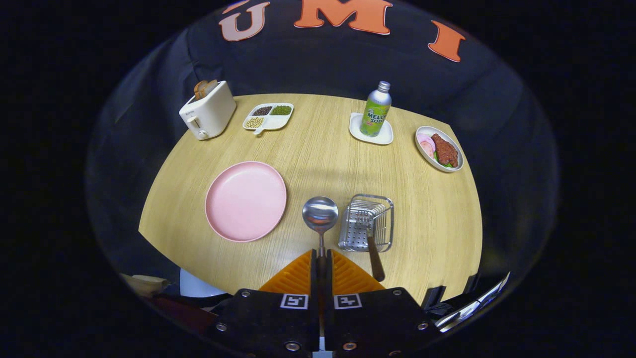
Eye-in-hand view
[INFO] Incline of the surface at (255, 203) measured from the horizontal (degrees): 2 deg
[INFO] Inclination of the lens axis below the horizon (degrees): 61 deg
